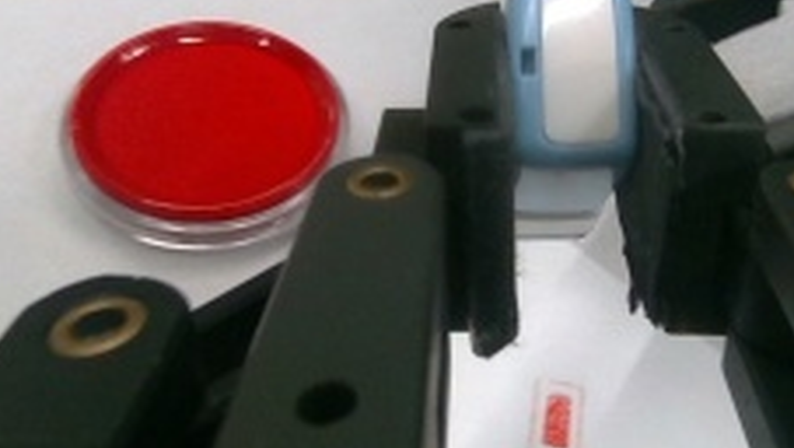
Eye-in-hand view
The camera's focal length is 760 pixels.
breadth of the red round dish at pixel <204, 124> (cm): 7.4
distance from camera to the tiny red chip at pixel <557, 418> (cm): 20.2
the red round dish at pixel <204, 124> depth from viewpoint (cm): 22.1
